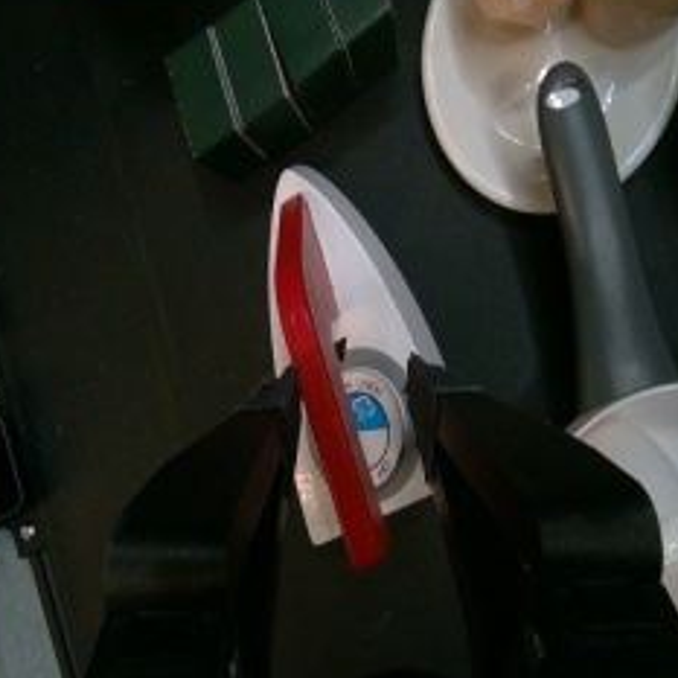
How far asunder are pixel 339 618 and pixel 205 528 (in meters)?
0.175

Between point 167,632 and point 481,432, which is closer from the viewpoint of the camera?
point 167,632

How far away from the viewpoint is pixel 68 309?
271mm

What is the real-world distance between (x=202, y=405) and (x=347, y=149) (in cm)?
12.9

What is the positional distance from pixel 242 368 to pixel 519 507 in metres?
0.187

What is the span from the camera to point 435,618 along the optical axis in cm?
21.7

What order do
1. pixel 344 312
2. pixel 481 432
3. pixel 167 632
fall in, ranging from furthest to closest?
1. pixel 344 312
2. pixel 481 432
3. pixel 167 632

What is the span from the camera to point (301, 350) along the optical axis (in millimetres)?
136

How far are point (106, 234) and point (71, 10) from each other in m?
0.110

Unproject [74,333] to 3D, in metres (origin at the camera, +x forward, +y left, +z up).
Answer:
(0.270, 0.159, 0.003)

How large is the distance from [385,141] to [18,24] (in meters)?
0.247

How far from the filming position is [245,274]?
246mm

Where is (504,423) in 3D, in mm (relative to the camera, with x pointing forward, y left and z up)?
(98, -35, -13)

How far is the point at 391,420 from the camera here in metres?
0.172

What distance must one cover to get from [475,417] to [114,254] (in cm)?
23.6

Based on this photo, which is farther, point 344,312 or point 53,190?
point 53,190

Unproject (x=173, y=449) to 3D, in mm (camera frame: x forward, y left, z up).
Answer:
(254, 93, -46)

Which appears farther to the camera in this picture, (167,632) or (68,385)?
(68,385)

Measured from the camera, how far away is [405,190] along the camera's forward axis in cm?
22.8

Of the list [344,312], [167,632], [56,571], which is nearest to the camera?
[167,632]

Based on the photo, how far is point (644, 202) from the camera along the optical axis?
204 millimetres

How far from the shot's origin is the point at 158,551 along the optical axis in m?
0.071

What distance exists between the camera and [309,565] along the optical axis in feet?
0.755
